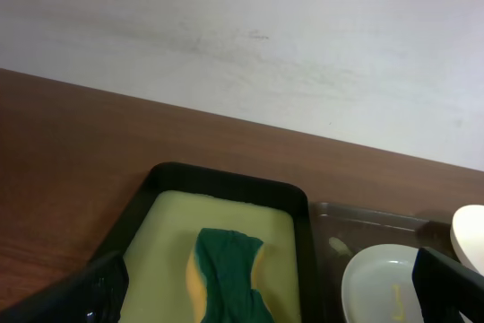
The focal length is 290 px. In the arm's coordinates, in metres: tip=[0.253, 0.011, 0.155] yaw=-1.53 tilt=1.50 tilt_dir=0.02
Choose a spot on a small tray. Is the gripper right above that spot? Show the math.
Small tray: pixel (352, 228)
Spot straight below the gripper: below the image
Gap right in the image ≈ 0.149 m
Gap up in the image ≈ 0.229 m
Image right, in the arm's axes = (cos(yaw), sin(yaw)) = (cos(-1.53), sin(-1.53)) = (0.041, -0.999)
Image up, in the arm's axes = (-sin(yaw), cos(yaw)) = (0.999, 0.041)
Move = gap right * image right + gap up * image up = 0.149 * (0.041, -0.999) + 0.229 * (0.999, 0.041) = (0.235, -0.139) m
Target = tip + move = (0.253, 0.011) + (0.235, -0.139) = (0.488, -0.128) m
Length of the move = sqrt(0.235^2 + (-0.139)^2) = 0.273 m
Lined up (within 0.02 m)? 0.273 >= 0.02, so no
